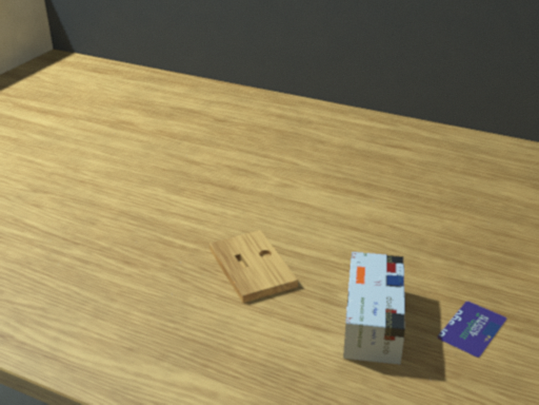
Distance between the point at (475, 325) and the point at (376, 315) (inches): 5.8
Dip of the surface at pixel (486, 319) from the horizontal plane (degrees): 0
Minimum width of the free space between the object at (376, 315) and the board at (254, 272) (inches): 2.6
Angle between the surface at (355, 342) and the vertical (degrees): 0
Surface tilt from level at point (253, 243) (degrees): 0
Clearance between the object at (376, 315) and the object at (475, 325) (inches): 1.7
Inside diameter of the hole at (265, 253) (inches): 0.7
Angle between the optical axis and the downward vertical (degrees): 57
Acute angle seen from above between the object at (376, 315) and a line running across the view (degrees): 81
